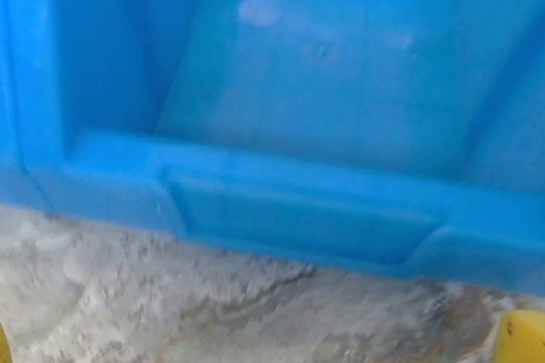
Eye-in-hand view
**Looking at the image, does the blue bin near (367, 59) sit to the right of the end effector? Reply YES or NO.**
YES

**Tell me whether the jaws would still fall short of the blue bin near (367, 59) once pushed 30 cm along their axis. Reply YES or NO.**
NO

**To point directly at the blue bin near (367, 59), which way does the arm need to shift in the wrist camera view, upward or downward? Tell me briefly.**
In the gripper's camera frame, the direction toward the blue bin near (367, 59) is up.

